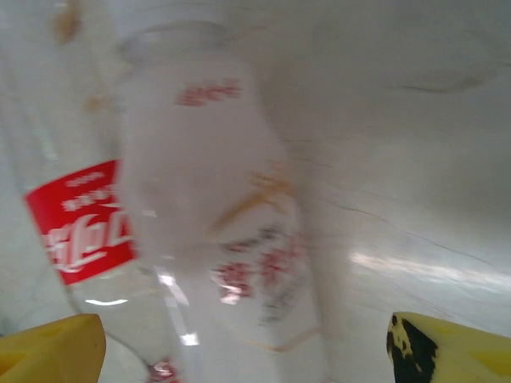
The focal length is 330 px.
Starting a slow upward pan at the bottom of the picture, which would a viewer see before the other: the white bottle @ (206, 191) or the white cap @ (135, 16)? -> The white bottle.
If the picture were flipped upside down, would the white cap @ (135, 16) be below the white bottle @ (206, 191)? -> Yes.
Which image half, right or left, should the arm drop a lid in so it shares a side with the white cap @ (135, 16)? -> Left.
